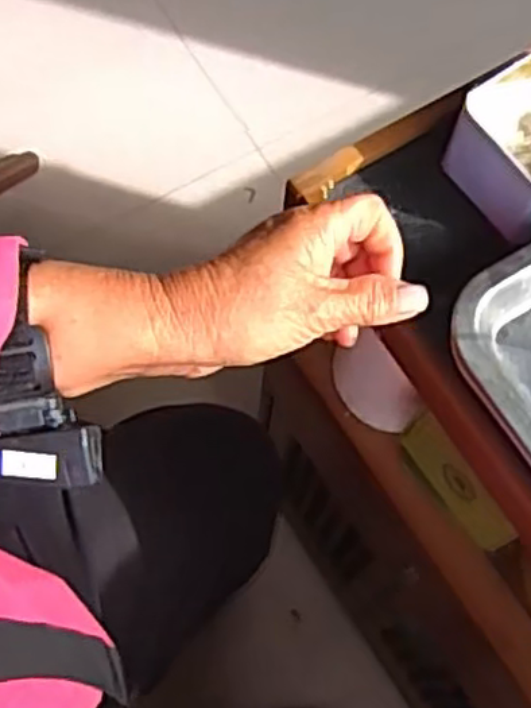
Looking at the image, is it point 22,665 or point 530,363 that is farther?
point 530,363

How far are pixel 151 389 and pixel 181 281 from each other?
0.307 meters

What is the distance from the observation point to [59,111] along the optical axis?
136.3 cm

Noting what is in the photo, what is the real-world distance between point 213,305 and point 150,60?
3.594 ft

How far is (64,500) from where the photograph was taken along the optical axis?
0.574 meters

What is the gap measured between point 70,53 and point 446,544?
103.1 cm

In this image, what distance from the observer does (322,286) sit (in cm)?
41.4

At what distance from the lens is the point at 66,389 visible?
0.410m

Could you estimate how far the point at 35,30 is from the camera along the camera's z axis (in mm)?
1394

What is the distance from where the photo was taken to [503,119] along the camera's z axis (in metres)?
0.530

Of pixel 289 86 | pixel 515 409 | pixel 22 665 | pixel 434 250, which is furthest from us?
pixel 289 86

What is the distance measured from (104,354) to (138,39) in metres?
1.125

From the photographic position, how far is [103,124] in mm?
1367

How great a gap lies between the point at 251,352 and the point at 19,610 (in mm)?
173

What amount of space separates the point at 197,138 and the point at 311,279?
3.275 ft

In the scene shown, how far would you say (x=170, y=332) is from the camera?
401 millimetres

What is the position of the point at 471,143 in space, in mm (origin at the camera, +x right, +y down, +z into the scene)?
(112, -114, 499)

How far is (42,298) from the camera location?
39.3 cm

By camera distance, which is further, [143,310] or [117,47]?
[117,47]

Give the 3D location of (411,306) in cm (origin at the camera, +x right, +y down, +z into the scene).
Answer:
(6.8, -2.2, 41.9)

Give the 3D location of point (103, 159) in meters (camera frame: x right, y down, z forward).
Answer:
(-0.241, -0.285, 1.350)

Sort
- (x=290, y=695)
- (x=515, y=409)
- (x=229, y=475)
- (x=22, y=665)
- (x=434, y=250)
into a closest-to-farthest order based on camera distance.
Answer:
(x=22, y=665) → (x=515, y=409) → (x=434, y=250) → (x=229, y=475) → (x=290, y=695)
